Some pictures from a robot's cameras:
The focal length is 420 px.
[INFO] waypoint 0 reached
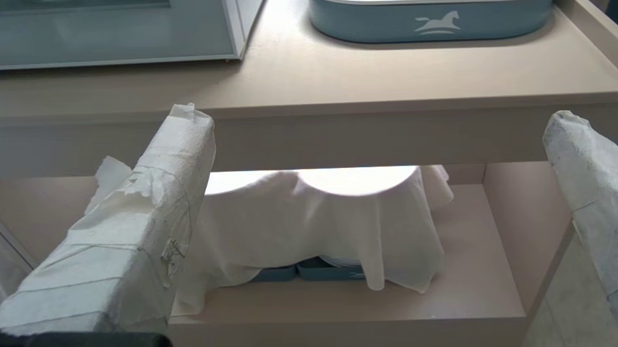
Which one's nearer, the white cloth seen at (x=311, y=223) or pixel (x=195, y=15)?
pixel (x=195, y=15)

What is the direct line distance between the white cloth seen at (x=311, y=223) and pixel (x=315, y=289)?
18 cm

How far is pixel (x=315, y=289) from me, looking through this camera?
84 cm

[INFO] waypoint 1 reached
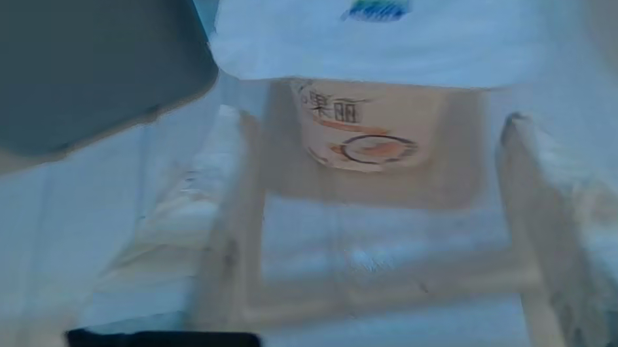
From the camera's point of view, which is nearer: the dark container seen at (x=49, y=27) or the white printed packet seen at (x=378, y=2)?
the white printed packet

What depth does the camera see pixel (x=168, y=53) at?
14 cm

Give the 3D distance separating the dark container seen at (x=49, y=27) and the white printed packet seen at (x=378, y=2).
9 cm

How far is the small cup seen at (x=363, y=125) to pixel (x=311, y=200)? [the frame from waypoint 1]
4 cm

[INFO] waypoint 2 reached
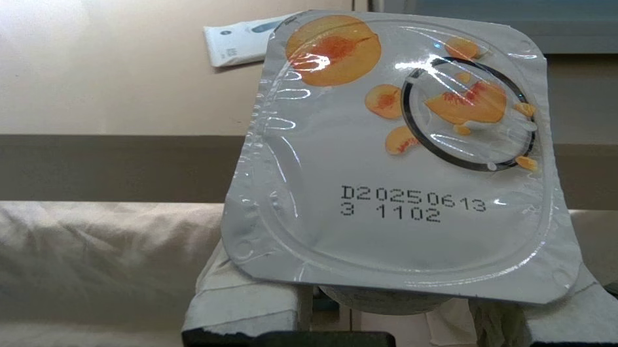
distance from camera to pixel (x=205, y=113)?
39 cm

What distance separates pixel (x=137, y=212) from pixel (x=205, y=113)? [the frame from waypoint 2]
40 cm

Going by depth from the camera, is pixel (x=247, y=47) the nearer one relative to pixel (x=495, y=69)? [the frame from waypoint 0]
nope

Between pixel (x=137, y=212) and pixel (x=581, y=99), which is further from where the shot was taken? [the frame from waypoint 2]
pixel (x=137, y=212)

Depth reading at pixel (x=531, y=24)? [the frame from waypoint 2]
39 cm

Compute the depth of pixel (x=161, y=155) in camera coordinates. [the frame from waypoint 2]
39 cm

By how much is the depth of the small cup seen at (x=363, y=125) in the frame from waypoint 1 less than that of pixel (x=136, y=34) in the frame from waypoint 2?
40 cm

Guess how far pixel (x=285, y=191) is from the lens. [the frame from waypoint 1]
14 cm

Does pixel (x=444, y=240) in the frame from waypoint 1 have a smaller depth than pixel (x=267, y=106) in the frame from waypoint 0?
yep

